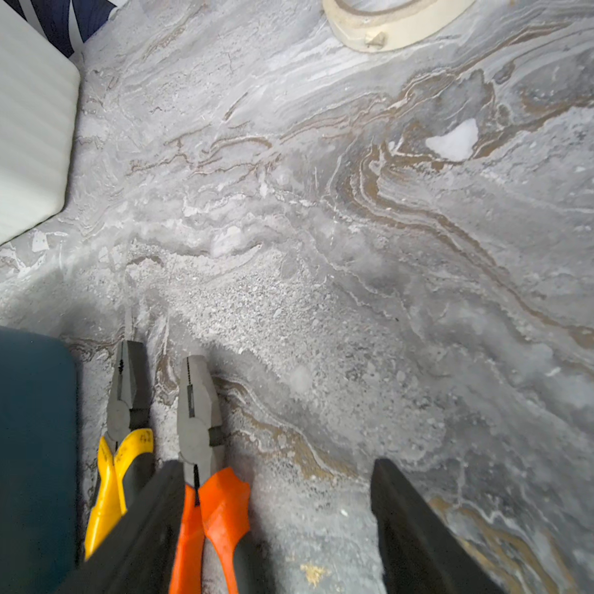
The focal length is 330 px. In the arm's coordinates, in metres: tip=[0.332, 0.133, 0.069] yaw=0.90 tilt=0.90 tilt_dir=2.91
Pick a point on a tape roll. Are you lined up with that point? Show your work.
Tape roll: at (391, 20)
Going straight down, the gripper lands at: (346, 456)
Offset right in the picture ~ 0.042 m
Offset up in the picture ~ 0.193 m
Picture right, in the arm's axes = (cos(yaw), sin(yaw)) = (cos(0.90), sin(0.90)) = (0.622, 0.783)
Picture up, in the arm's axes = (-sin(yaw), cos(yaw)) = (-0.783, 0.622)
Move = offset right * picture right + offset up * picture up = 0.042 * (0.622, 0.783) + 0.193 * (-0.783, 0.622) = (-0.125, 0.153) m
New position = tip + move = (0.332, 0.133) + (-0.125, 0.153) = (0.207, 0.286) m
Length of the move = sqrt((-0.125)**2 + 0.153**2) = 0.198 m
Lined up (within 0.02 m)? 0.198 >= 0.02, so no
